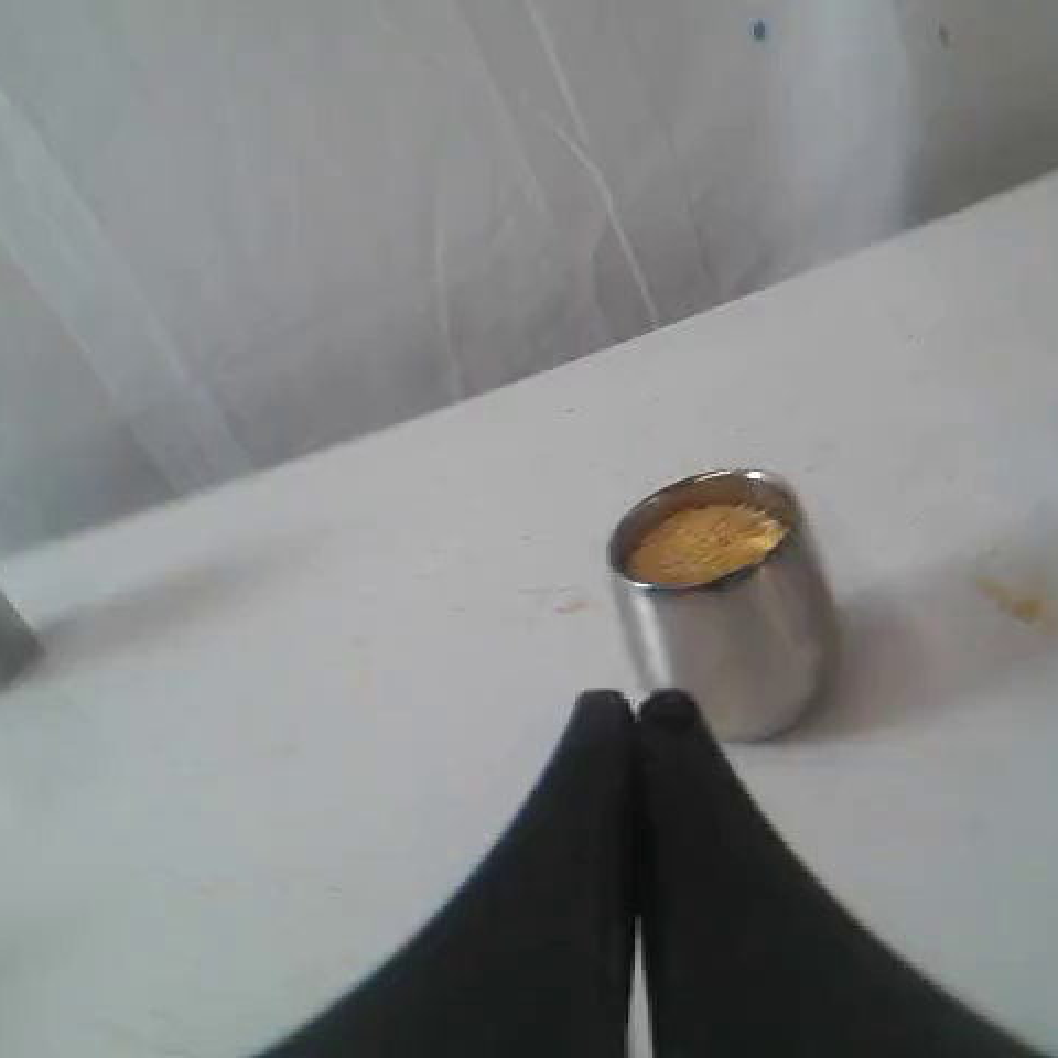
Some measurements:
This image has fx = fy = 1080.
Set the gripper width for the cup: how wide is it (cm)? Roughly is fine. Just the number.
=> 7
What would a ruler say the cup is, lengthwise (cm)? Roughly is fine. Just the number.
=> 10
